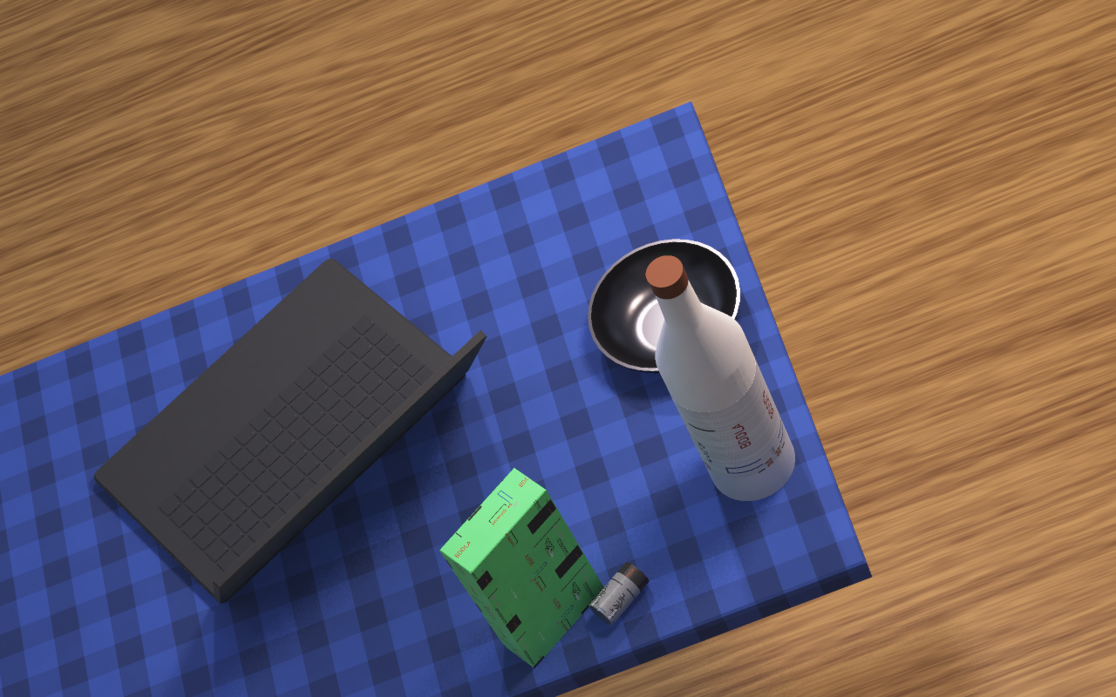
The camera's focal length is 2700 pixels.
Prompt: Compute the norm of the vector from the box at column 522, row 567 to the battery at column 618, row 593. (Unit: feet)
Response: 0.4 ft

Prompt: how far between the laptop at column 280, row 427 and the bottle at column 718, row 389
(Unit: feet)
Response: 1.7 ft

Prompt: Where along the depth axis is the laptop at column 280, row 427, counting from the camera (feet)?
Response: 8.2 ft

